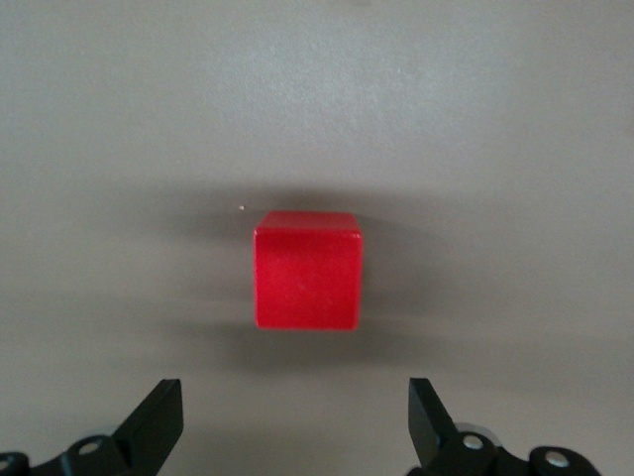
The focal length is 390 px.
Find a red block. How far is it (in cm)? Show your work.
Location: (307, 252)
Edge pixels: (254, 270), (360, 270)
Size in the image = 360 - 254 = 106 px
Physical size ≈ 4.8 cm
Depth = focal length × physical size / size in the image = 390 × 4.8 / 106 = 17.7 cm
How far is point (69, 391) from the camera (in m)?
0.248
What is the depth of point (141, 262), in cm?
22.6
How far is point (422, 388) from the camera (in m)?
0.138
